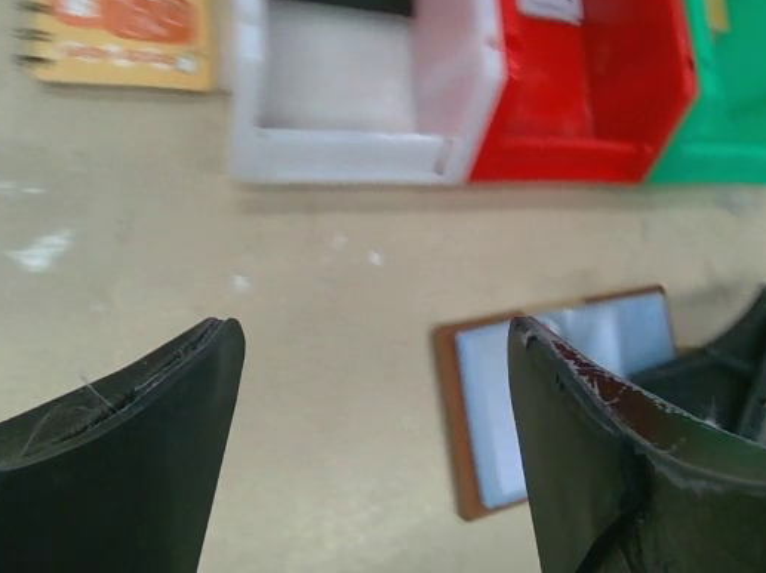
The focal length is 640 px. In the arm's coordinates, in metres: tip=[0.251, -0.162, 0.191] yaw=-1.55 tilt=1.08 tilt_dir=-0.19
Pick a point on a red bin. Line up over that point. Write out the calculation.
Red bin: pixel (574, 151)
Spot straight below the gripper: (251, 345)
Gap right in the picture ~ 0.159 m
Gap up in the picture ~ 0.103 m
Picture right, in the arm's axes = (cos(yaw), sin(yaw)) = (cos(-1.55), sin(-1.55)) = (0.021, -1.000)
Picture up, in the arm's axes = (-sin(yaw), cos(yaw)) = (1.000, 0.021)
Move = gap right * picture right + gap up * picture up = 0.159 * (0.021, -1.000) + 0.103 * (1.000, 0.021) = (0.106, -0.157) m
Goal = tip + move = (0.251, -0.162) + (0.106, -0.157) = (0.357, -0.319) m
Distance to move = sqrt(0.106**2 + (-0.157)**2) = 0.189 m
Already lined up (within 0.02 m)? 0.189 >= 0.02, so no
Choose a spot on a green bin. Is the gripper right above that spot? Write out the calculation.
Green bin: pixel (745, 151)
Spot straight below the gripper: (251, 345)
Gap right in the picture ~ 0.288 m
Gap up in the picture ~ 0.119 m
Picture right, in the arm's axes = (cos(yaw), sin(yaw)) = (cos(-1.55), sin(-1.55)) = (0.021, -1.000)
Picture up, in the arm's axes = (-sin(yaw), cos(yaw)) = (1.000, 0.021)
Move = gap right * picture right + gap up * picture up = 0.288 * (0.021, -1.000) + 0.119 * (1.000, 0.021) = (0.125, -0.286) m
Goal = tip + move = (0.251, -0.162) + (0.125, -0.286) = (0.376, -0.448) m
Distance to move = sqrt(0.125**2 + (-0.286)**2) = 0.312 m
Lined up (within 0.02 m)? 0.312 >= 0.02, so no
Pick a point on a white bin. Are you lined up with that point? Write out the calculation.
White bin: pixel (344, 156)
Spot straight below the gripper: (251, 345)
Gap right in the picture ~ 0.033 m
Gap up in the picture ~ 0.086 m
Picture right, in the arm's axes = (cos(yaw), sin(yaw)) = (cos(-1.55), sin(-1.55)) = (0.021, -1.000)
Picture up, in the arm's axes = (-sin(yaw), cos(yaw)) = (1.000, 0.021)
Move = gap right * picture right + gap up * picture up = 0.033 * (0.021, -1.000) + 0.086 * (1.000, 0.021) = (0.087, -0.031) m
Goal = tip + move = (0.251, -0.162) + (0.087, -0.031) = (0.338, -0.193) m
Distance to move = sqrt(0.087**2 + (-0.031)**2) = 0.092 m
Lined up (within 0.02 m)? 0.092 >= 0.02, so no
